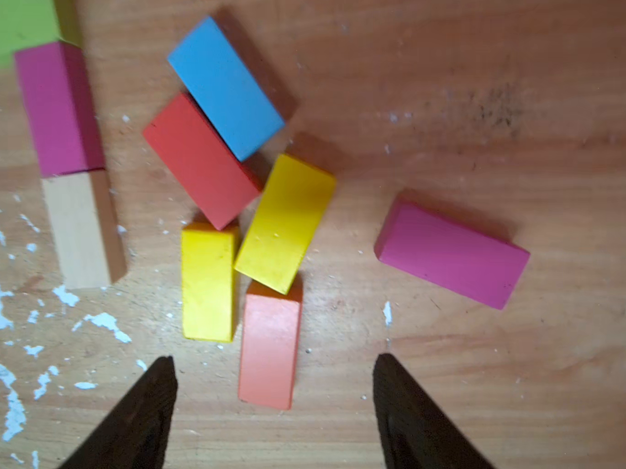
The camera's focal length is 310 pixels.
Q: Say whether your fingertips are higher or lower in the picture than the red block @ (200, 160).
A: lower
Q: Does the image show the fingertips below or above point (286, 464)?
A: above
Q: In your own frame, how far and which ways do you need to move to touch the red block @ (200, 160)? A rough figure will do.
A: 39 mm to the left, 35 mm up, 82 mm forward
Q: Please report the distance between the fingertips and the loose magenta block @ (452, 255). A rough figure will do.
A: approx. 98 mm
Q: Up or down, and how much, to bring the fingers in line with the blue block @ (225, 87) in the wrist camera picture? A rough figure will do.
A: 66 mm up
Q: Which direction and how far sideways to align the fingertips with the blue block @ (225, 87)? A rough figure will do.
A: 26 mm to the left
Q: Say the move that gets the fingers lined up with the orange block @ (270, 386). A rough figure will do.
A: 4 mm to the left, 73 mm down
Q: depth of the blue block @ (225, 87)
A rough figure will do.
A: approx. 147 mm
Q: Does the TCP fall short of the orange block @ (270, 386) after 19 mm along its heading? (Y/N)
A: Y
